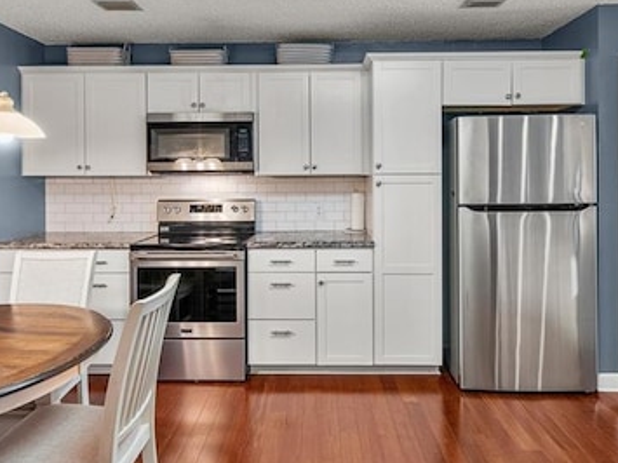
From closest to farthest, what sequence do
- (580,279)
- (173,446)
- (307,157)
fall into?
(173,446) → (580,279) → (307,157)

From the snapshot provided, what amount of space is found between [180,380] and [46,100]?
2.26 metres

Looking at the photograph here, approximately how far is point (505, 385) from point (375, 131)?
1.80 meters

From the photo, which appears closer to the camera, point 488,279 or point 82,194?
point 488,279

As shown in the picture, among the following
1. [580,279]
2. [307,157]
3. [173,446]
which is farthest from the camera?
[307,157]

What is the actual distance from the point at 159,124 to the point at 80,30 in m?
0.86

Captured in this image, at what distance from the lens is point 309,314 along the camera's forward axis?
3.69 metres

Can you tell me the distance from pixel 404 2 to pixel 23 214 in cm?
311

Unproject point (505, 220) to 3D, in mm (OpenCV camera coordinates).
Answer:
(1220, -78, 3311)

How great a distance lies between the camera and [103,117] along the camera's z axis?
13.0ft

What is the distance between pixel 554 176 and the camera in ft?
10.8

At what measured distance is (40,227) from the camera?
4270 millimetres

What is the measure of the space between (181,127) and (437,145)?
1.85 meters

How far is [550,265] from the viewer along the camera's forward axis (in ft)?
10.9

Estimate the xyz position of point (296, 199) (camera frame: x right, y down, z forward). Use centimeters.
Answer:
(-9, -27, 424)

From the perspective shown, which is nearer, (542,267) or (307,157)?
(542,267)

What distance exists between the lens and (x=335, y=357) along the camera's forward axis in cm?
371

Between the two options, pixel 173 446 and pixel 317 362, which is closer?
pixel 173 446

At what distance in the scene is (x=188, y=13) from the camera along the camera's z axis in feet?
11.1

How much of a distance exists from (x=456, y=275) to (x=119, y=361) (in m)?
2.36

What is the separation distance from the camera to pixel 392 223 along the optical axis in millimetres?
3615

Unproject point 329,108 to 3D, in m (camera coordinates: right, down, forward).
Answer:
(0.16, -0.91, 3.89)

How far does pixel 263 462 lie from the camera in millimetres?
2649
